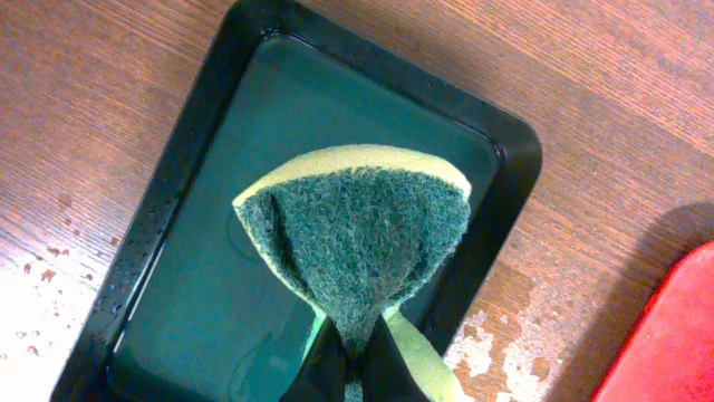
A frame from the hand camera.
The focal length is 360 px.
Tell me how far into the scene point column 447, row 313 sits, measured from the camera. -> 8.5in
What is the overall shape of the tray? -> Rectangular with rounded corners
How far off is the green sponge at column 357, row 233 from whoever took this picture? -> 3.2in
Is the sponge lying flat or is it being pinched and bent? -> Pinched and bent
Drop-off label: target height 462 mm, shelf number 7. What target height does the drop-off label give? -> The label gives a target height of 462 mm.
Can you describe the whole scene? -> A black gripper is pinching a sponge with a rough green side and a yellow side above a dark tray. The tray rests on a brown wood-grain surface with wet spots on it. Part of a red object is visible at the right edge.
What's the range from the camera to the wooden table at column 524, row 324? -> 9.8in
